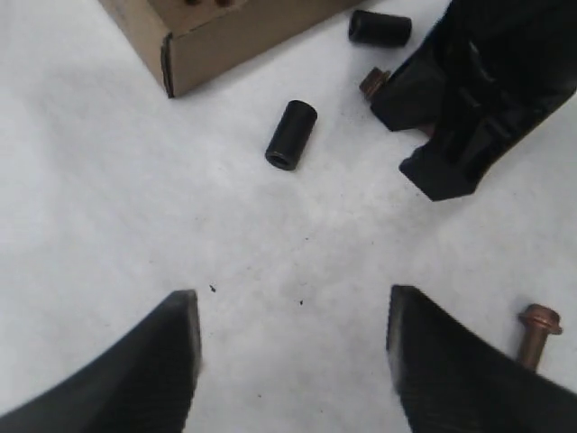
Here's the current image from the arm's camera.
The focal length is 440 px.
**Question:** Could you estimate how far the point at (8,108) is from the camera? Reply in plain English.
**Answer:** The distance between the lens and the point at (8,108) is 213 millimeters.

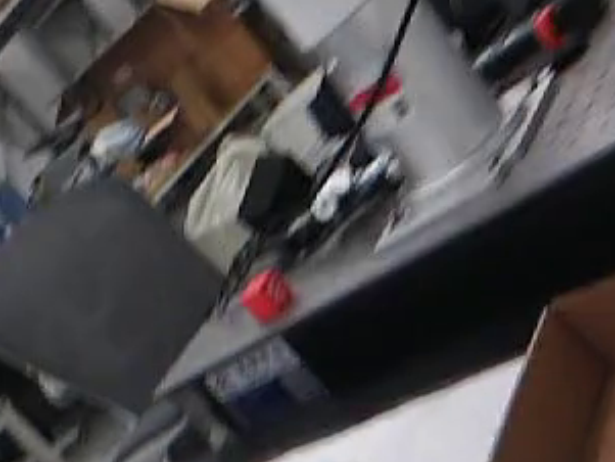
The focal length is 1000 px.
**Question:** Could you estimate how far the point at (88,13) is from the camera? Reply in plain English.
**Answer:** The distance between the lens and the point at (88,13) is 4072 millimeters.

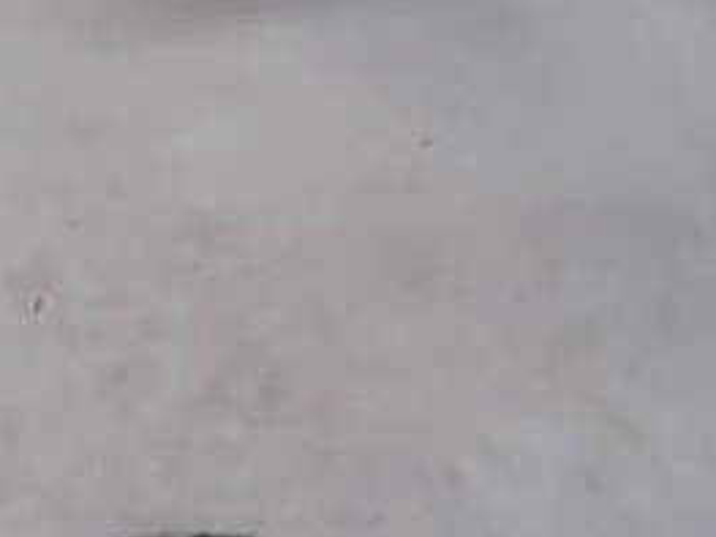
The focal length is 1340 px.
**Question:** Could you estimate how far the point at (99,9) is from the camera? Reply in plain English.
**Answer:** The distance between the lens and the point at (99,9) is 388 millimeters.

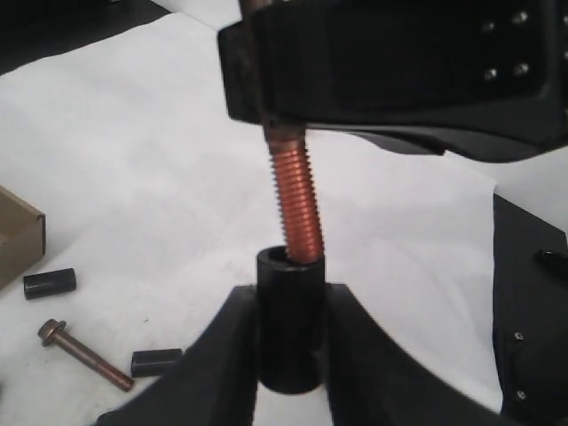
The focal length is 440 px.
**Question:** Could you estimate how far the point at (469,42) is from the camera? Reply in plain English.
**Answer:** The distance between the lens and the point at (469,42) is 80 millimeters.

